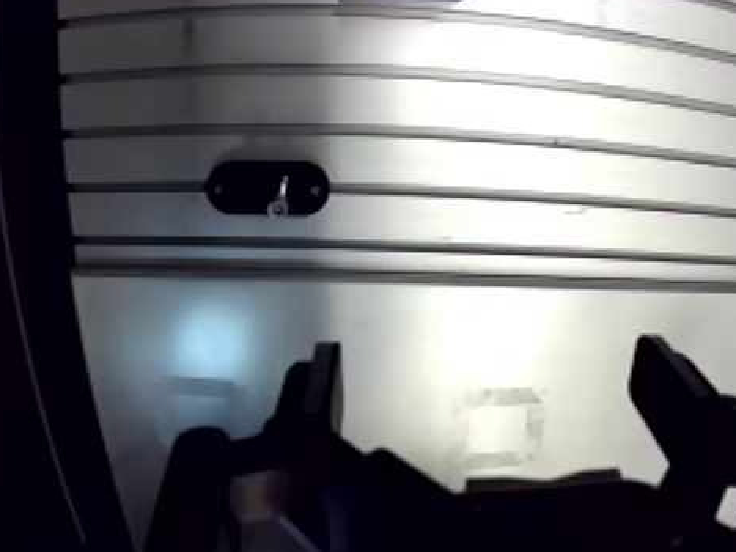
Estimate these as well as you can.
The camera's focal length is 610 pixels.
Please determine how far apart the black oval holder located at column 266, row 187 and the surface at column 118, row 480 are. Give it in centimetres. 37.8 centimetres
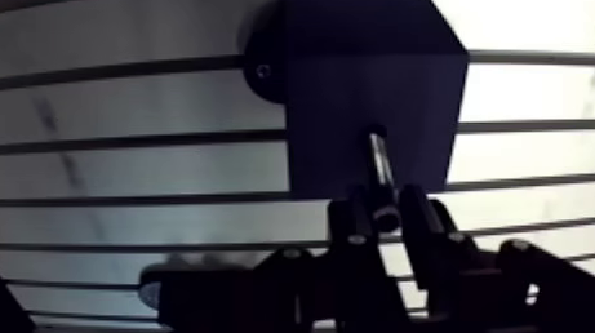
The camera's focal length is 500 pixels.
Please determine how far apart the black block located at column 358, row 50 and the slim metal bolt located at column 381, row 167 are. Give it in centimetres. 4.6 centimetres
